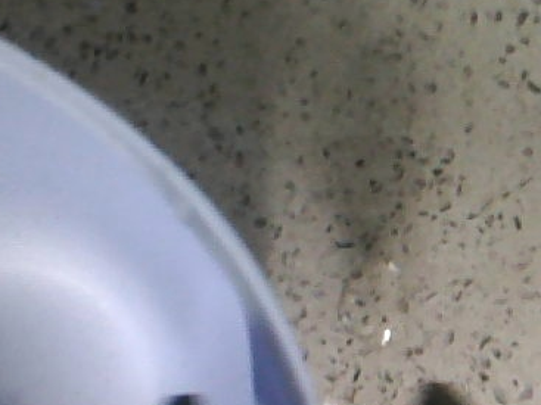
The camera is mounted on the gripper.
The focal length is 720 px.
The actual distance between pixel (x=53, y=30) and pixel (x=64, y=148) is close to 1.3 inches.
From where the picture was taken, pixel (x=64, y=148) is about 5.7 inches away.
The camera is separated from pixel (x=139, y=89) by 6.3 inches.
